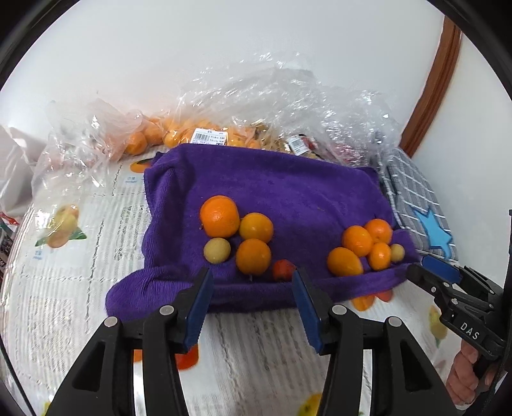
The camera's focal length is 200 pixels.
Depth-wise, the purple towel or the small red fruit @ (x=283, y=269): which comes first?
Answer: small red fruit
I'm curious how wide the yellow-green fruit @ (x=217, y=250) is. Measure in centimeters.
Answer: 2.5
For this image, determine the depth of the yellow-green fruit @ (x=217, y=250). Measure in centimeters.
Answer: 17.0
